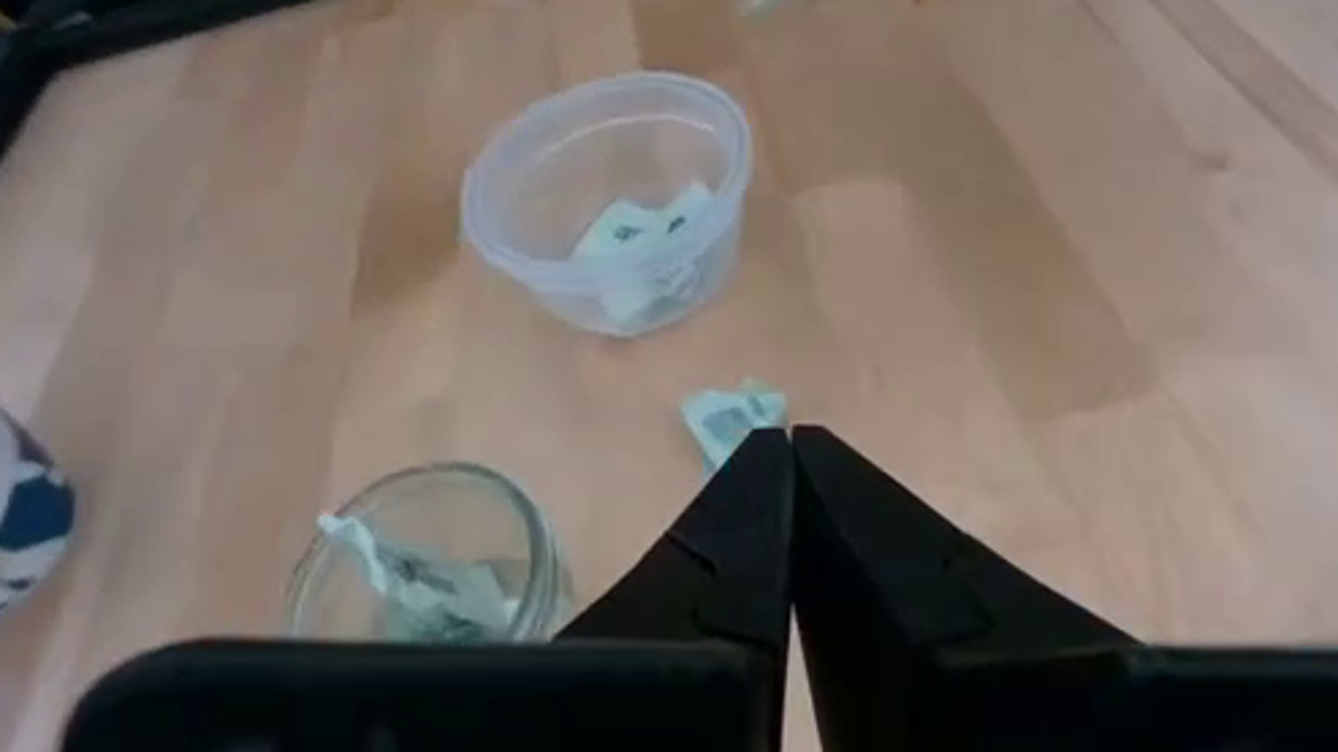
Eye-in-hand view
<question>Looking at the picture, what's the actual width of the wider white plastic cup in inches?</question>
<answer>3.9</answer>
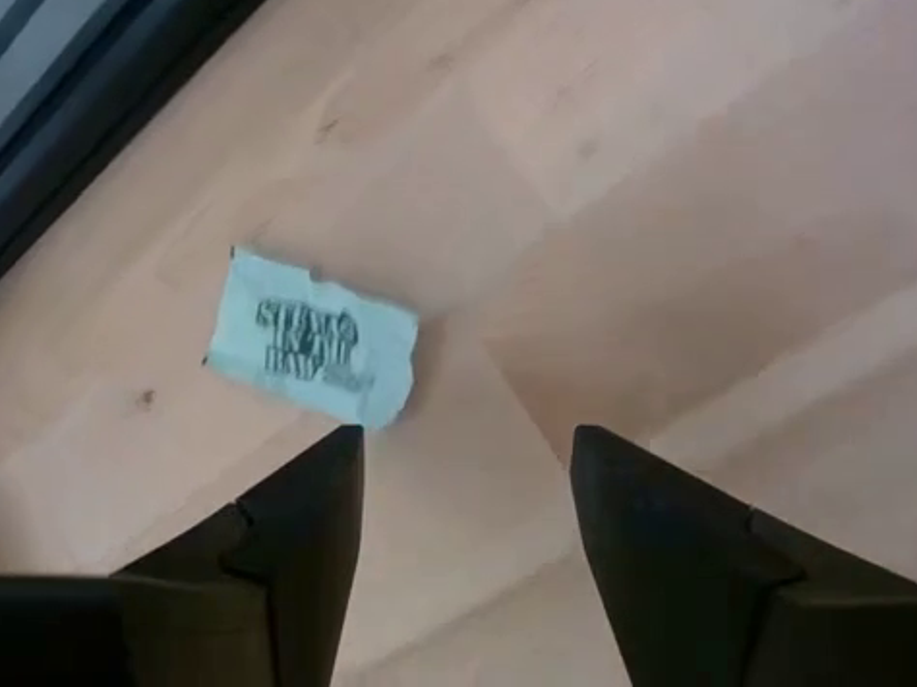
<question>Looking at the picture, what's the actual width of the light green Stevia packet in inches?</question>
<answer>1.2</answer>
